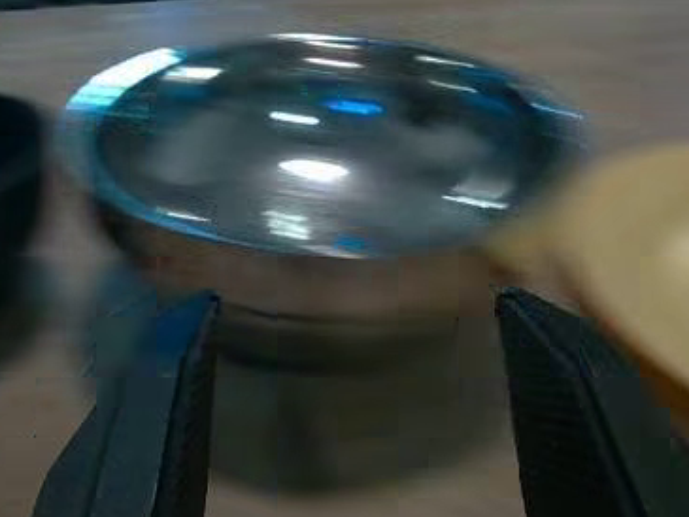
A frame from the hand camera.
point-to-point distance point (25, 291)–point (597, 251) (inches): 7.9
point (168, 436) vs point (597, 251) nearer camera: point (168, 436)
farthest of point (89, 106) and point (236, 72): point (236, 72)
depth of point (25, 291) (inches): 10.6
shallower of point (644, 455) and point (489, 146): point (644, 455)
